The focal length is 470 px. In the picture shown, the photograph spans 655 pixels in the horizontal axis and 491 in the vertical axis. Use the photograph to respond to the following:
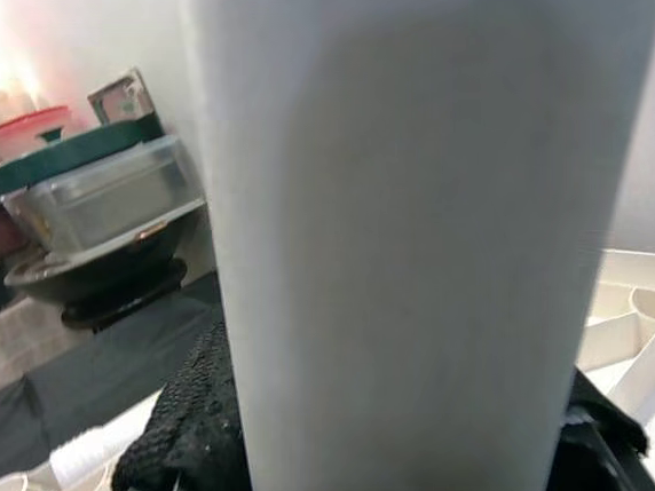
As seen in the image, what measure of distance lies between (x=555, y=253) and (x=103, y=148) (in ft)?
2.895

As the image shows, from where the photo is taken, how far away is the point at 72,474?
0.335m

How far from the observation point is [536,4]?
41 mm

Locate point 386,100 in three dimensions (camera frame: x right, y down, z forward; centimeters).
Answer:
(0.6, -1.4, 4.4)

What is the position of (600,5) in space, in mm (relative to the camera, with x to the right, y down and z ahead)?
(24, -21, 41)

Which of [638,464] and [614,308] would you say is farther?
[614,308]

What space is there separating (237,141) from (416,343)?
3.0cm

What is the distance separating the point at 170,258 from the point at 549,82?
0.947 meters

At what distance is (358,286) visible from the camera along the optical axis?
52 mm

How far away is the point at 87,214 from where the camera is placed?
79.7cm

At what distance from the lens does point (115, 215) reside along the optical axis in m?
0.822

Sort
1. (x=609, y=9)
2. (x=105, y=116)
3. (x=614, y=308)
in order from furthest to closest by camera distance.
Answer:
1. (x=105, y=116)
2. (x=614, y=308)
3. (x=609, y=9)

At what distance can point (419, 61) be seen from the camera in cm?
4.2

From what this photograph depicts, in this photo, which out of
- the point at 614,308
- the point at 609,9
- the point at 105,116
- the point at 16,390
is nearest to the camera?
the point at 609,9

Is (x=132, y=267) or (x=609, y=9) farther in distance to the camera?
(x=132, y=267)

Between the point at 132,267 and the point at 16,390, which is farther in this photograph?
the point at 132,267

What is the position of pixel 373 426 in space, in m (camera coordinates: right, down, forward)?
(0.006, 0.023, 0.059)

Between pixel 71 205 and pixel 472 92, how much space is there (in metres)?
0.865

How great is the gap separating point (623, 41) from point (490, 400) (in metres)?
0.041

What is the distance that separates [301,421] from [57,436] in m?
0.510

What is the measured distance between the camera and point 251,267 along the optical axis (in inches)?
2.22

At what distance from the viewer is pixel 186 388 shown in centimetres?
6.5

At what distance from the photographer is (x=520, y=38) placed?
4.2 centimetres
